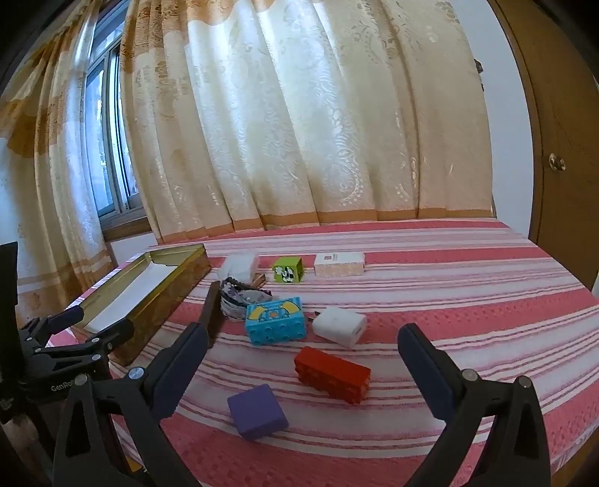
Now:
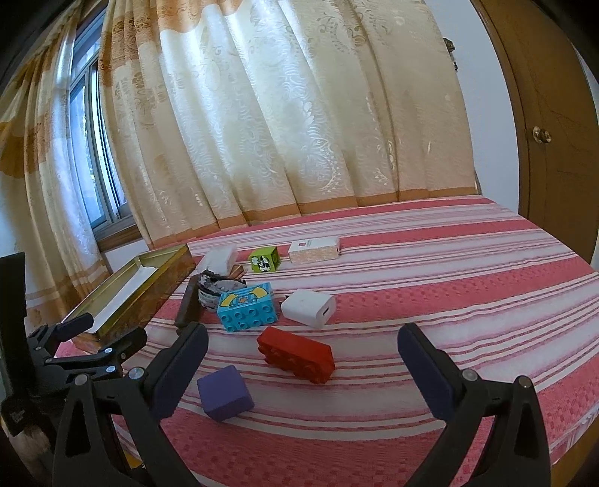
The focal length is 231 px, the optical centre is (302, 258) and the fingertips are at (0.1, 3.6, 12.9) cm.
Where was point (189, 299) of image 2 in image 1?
[211, 307]
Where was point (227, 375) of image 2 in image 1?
[261, 394]
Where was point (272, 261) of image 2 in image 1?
[296, 272]
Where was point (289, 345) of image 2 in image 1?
[326, 365]
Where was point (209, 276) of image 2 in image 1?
[233, 285]
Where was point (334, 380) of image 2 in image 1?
[369, 401]
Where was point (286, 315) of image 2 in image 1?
[316, 332]
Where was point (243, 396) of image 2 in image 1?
[280, 417]
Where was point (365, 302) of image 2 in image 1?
[394, 323]
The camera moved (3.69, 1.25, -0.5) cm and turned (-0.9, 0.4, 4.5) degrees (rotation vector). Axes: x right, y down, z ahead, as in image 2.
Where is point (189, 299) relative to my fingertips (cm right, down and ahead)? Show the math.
Match in image 1: (211, 307)
Lens distortion: too large to triangulate
Depth ≈ 27.3 cm
Right of the camera ≈ -14.8 cm
Down from the camera ≈ 5.4 cm
Offset = (right, down, depth) − fingertips = (-14.8, 5.4, 27.3) − (0.1, 3.6, 12.9) = (-14.9, 1.8, 14.4) cm
Is that point where the fingertips would close? no
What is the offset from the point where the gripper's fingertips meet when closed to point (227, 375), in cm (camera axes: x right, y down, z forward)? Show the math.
Match in image 1: (261, 394)
Lens distortion: too large to triangulate
Depth ≈ 16.8 cm
Right of the camera ≈ -6.3 cm
Down from the camera ≈ 9.8 cm
Offset = (right, down, depth) − fingertips = (-6.3, 9.8, 16.8) − (0.1, 3.6, 12.9) = (-6.4, 6.2, 3.9) cm
Is that point where the fingertips would close? no
